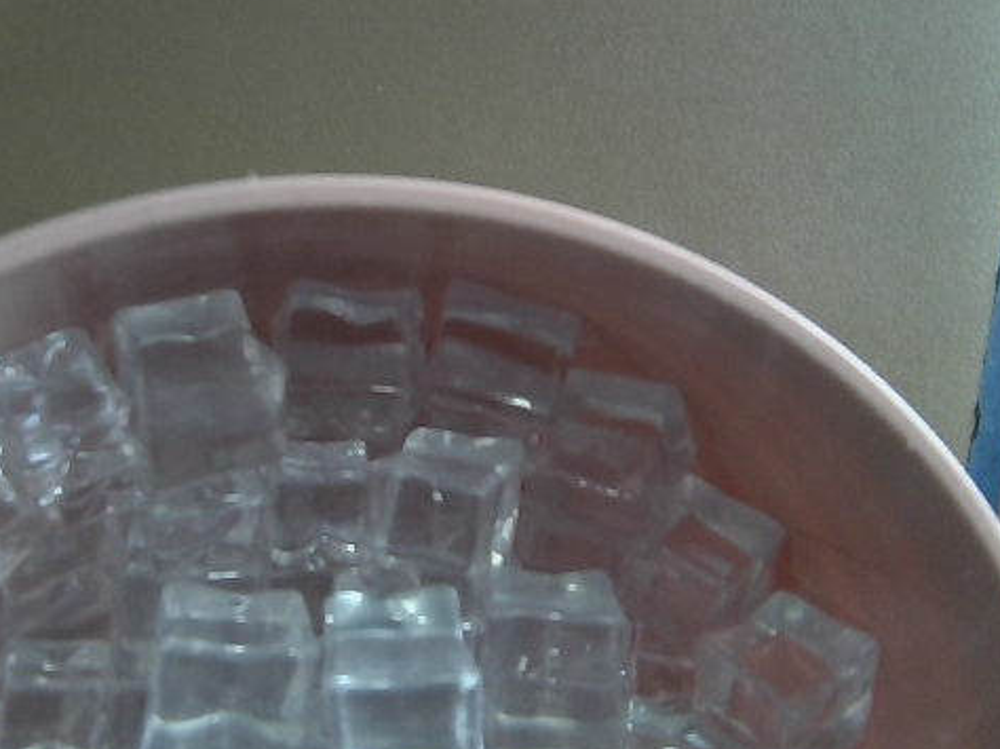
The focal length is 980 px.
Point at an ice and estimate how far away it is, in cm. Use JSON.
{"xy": [785, 676], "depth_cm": 16.5}
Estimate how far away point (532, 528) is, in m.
0.167
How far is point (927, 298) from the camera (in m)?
0.222
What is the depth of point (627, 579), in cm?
16.8
